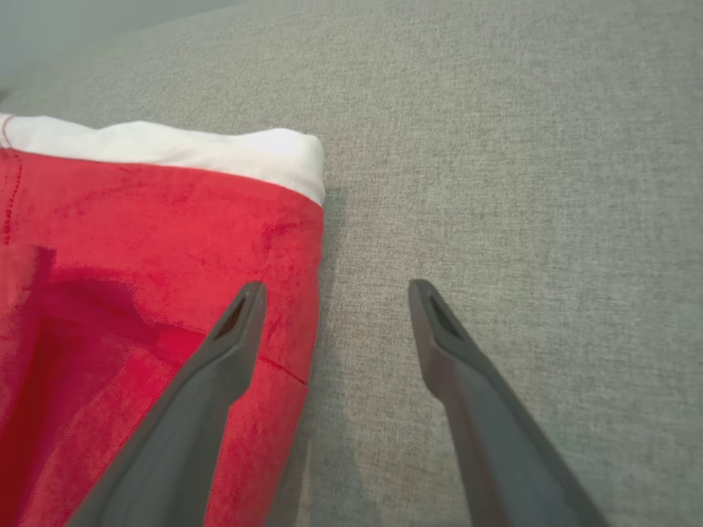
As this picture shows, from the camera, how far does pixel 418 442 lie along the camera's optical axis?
116 millimetres

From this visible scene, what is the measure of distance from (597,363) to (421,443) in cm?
5.9

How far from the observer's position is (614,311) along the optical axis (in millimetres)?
117

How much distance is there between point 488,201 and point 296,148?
75 millimetres

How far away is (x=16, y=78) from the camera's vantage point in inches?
11.98

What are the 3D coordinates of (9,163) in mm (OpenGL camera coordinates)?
(-133, 39, -125)

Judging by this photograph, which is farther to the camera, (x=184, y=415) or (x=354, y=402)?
(x=354, y=402)

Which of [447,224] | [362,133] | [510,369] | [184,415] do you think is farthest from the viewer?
[362,133]

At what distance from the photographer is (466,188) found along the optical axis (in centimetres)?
14.4

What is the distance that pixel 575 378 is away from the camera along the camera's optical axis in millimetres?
113

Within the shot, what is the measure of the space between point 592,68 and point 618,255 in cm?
8.7

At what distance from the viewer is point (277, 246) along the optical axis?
0.422 feet

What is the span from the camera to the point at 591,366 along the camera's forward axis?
11.3 centimetres

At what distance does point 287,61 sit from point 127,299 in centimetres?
15.9

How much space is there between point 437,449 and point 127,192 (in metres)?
0.141

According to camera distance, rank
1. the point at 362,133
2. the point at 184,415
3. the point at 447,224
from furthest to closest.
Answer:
the point at 362,133 > the point at 447,224 > the point at 184,415

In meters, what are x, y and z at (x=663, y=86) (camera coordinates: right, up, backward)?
(0.122, 0.070, -0.145)

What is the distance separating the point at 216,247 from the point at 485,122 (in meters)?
0.122

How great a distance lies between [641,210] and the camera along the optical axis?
0.418 feet

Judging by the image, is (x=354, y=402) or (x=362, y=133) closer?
(x=354, y=402)

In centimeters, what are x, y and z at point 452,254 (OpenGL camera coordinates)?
(3.6, 0.3, -13.5)

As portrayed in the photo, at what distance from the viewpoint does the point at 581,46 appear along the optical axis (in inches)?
6.38

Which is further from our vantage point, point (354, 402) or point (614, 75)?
point (614, 75)
